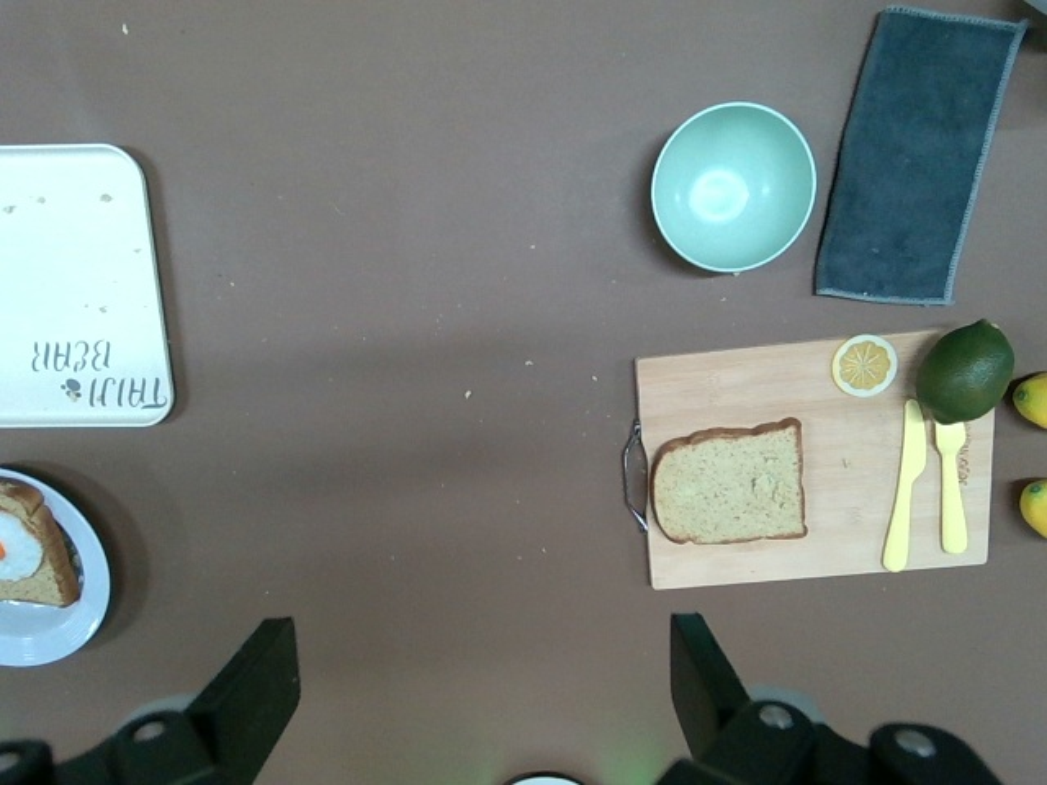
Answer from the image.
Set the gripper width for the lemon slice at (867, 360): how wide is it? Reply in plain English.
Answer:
Around 5.8 centimetres across.
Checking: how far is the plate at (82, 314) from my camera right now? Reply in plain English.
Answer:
60.6 centimetres.
